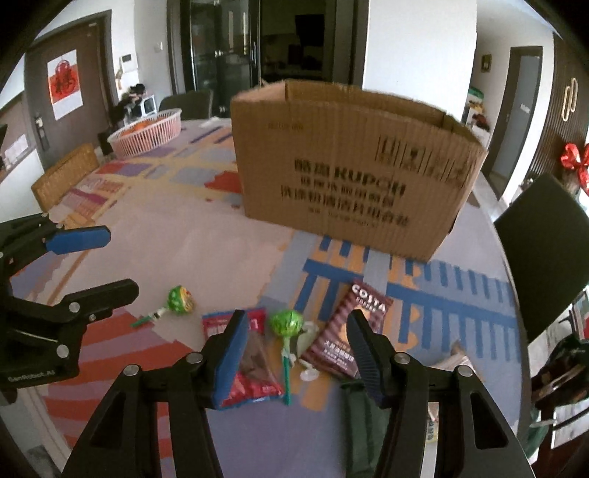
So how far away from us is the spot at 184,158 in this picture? 419 mm.
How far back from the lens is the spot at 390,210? 196 mm.
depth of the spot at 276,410 136 mm.
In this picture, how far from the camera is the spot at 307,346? 164 mm.
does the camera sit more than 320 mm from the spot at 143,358 No.
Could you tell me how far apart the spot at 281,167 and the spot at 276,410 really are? 207 mm.
